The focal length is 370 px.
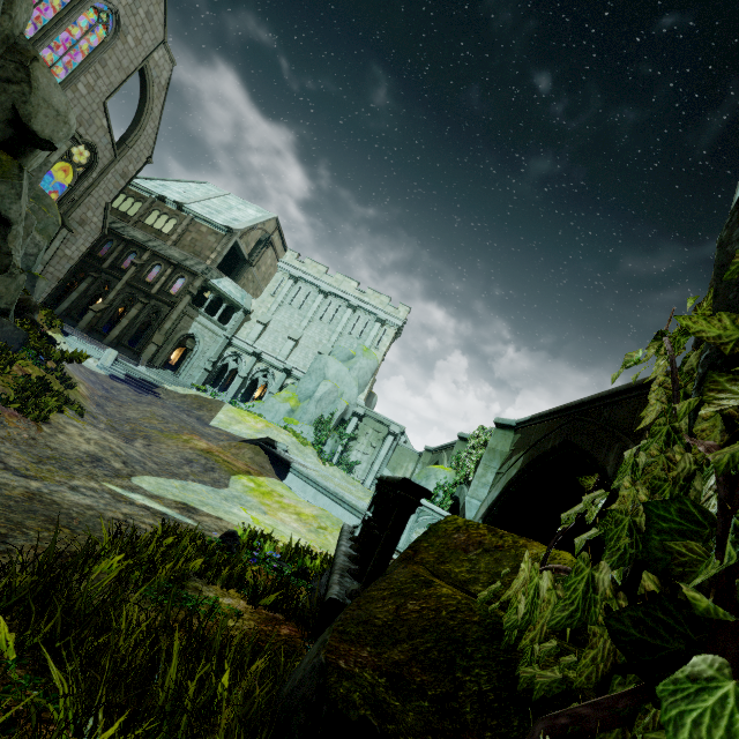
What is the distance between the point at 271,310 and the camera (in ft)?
117

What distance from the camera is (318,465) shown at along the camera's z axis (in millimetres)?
25188

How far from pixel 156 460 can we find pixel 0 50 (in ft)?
31.7

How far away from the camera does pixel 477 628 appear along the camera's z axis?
1.83 m

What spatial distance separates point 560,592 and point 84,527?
16.1 feet

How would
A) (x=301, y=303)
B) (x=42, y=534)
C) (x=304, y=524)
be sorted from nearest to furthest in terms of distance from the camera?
(x=42, y=534), (x=304, y=524), (x=301, y=303)

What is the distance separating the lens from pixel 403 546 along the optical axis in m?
5.99

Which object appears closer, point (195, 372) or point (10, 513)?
point (10, 513)

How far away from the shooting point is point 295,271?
1453 inches

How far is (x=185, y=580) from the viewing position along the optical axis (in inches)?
140

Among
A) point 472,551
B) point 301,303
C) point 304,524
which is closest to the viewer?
point 472,551

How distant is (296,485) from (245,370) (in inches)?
865

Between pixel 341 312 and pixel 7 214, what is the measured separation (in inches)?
1106

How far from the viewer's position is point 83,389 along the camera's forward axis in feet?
47.0

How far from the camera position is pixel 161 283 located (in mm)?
31906

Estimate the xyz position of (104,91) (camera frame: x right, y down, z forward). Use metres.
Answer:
(-16.89, -17.70, 23.55)

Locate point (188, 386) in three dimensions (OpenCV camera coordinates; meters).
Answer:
(-15.83, 1.47, 32.38)

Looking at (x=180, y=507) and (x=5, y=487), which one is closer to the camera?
(x=5, y=487)

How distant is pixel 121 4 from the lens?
2219 centimetres

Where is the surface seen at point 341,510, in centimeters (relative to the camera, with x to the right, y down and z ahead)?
(-91, 455, 1190)

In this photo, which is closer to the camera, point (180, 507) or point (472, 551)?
point (472, 551)

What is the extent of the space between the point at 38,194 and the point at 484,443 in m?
27.0

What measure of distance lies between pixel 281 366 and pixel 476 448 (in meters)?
22.4
